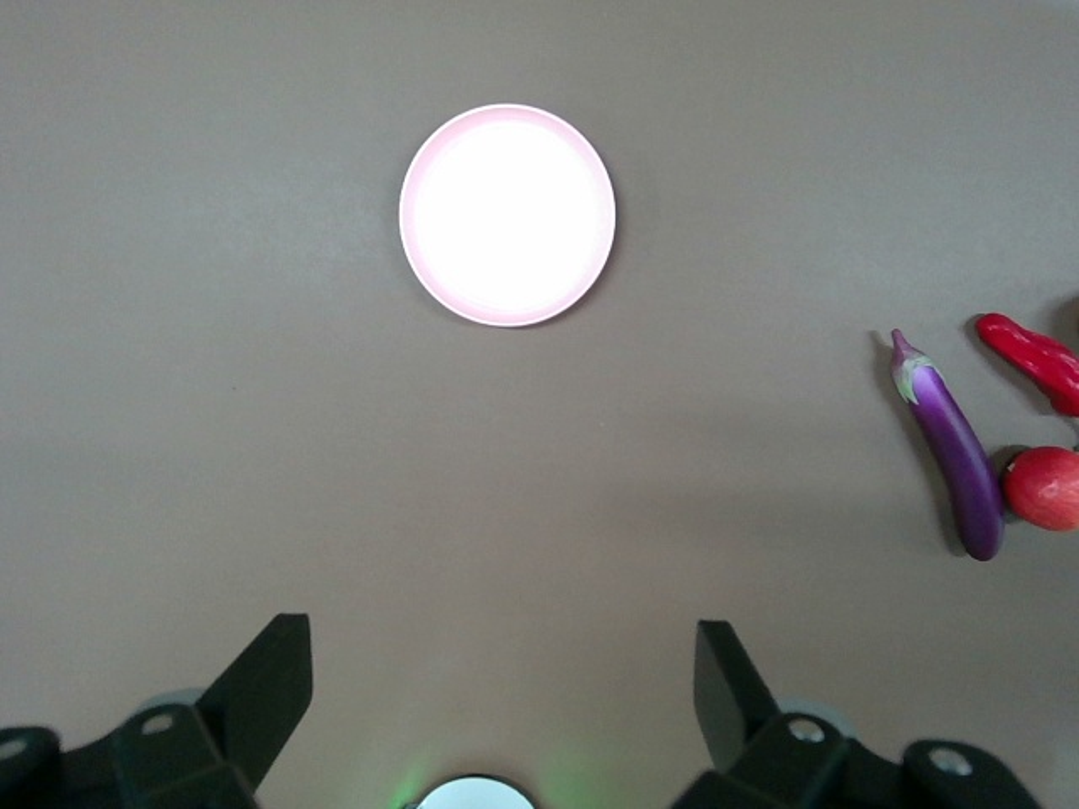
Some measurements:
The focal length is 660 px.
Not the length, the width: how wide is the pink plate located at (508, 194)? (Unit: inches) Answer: 7.7in
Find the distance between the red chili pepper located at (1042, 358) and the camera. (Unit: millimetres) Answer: 605mm
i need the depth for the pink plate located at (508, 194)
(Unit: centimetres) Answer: 61.1cm
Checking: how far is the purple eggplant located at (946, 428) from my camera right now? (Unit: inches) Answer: 24.0in
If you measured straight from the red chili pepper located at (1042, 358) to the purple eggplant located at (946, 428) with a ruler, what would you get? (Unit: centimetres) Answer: 11.0cm
